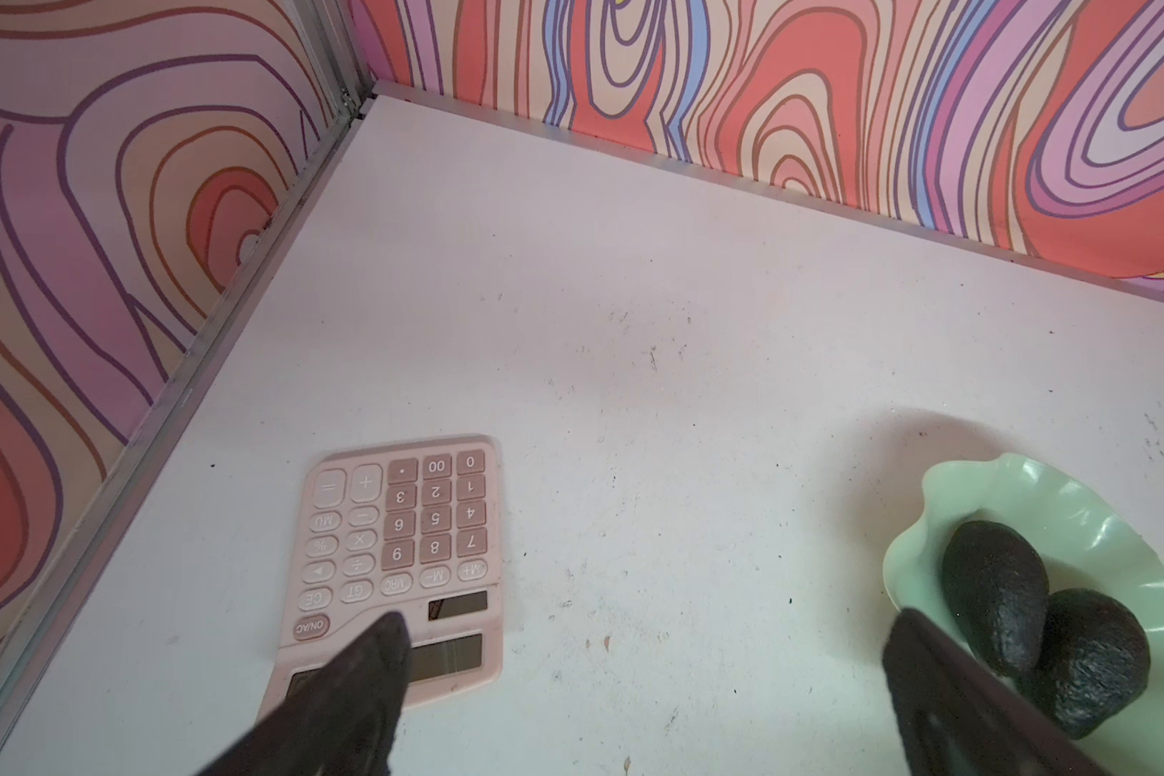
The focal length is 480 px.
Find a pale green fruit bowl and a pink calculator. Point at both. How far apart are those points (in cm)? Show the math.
Pale green fruit bowl: pixel (1162, 744), depth ≈ 31.1 cm
Pink calculator: pixel (400, 530), depth ≈ 30.2 cm
Gap across the image ≈ 50.6 cm
Depth gap = 31.1 - 30.2 = 0.9 cm
Total distance = √(gap across the image² + depth gap²) = √(50.6² + 0.9²) = 50.6 cm
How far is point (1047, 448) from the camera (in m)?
0.44
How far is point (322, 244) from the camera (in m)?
0.40
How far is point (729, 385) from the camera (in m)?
0.41
